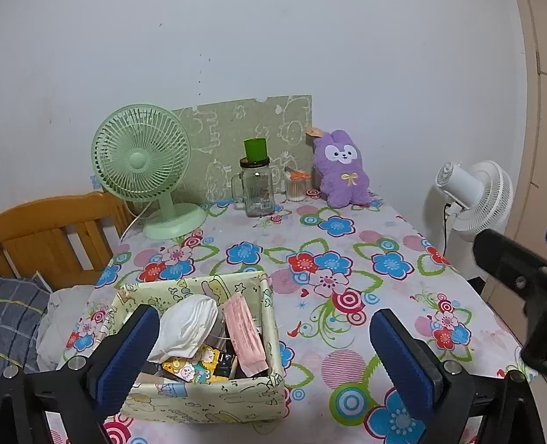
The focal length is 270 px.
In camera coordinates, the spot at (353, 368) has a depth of 284 millimeters.
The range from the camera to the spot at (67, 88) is 536 millimeters.
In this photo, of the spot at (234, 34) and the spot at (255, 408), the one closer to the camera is the spot at (255, 408).
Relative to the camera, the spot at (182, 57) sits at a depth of 580 millimeters.
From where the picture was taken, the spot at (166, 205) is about 633 millimeters away.
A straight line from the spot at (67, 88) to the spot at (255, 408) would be 876 millimeters long.
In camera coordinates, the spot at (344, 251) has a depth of 506 millimeters.
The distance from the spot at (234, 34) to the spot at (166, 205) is 486 millimeters.
